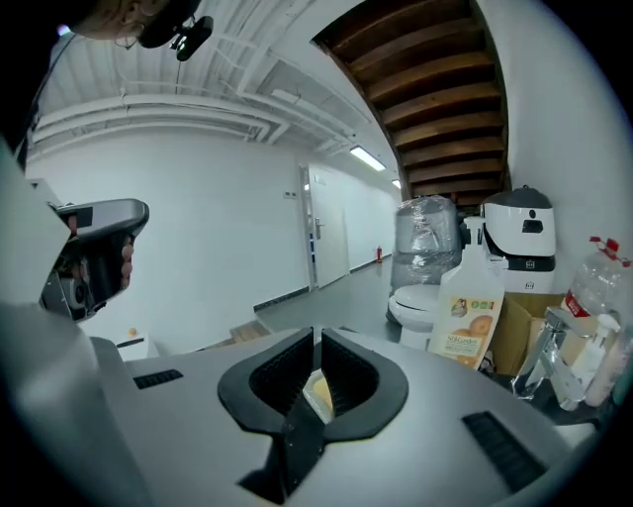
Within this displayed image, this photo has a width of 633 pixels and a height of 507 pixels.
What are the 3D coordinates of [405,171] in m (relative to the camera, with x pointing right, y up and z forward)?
(1.081, 1.035, 1.556)

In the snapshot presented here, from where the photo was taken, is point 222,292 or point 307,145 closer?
point 222,292

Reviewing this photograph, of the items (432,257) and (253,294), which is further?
(253,294)

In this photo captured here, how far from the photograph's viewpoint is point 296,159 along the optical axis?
206.7cm

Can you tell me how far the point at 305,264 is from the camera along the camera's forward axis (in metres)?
2.301

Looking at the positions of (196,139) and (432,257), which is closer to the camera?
(432,257)

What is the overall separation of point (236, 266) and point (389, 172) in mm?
4256

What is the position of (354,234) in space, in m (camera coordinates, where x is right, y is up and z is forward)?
(0.795, 0.458, 3.136)

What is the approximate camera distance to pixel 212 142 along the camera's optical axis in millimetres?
1267

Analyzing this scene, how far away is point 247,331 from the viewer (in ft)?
4.962

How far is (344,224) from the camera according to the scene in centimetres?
285.6

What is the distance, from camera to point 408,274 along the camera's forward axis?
1.090m

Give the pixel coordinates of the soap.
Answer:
(317, 393)

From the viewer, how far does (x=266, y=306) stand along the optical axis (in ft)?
6.169

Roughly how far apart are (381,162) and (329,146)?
47.22 inches

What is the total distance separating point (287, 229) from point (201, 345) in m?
1.808

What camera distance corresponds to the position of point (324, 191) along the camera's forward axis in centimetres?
241.2

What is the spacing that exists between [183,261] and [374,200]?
4097 millimetres
